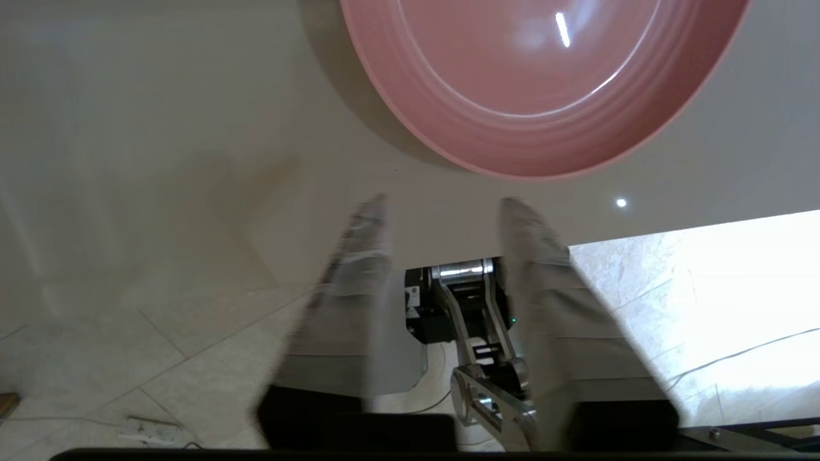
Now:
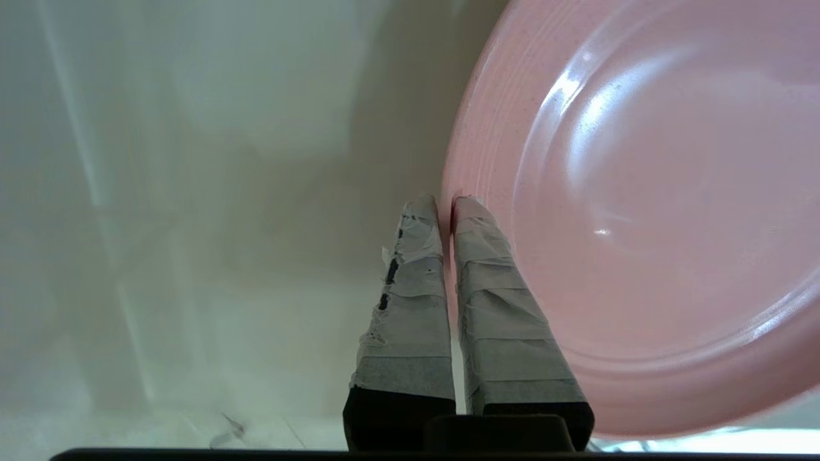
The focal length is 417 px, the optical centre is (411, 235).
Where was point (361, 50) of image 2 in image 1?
out of view
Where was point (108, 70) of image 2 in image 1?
out of view
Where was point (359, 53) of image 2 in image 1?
out of view
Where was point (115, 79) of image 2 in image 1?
out of view
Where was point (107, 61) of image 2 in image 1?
out of view
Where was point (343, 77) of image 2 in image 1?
out of view
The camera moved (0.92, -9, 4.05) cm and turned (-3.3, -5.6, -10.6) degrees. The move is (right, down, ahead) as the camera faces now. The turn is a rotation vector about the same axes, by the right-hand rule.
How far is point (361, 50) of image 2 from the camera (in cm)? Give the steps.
Match in image 1: out of view, so can't triangulate
Depth ≈ 13.3 cm
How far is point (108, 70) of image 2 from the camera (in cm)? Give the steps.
Match in image 1: out of view, so can't triangulate
Depth ≈ 13.2 cm
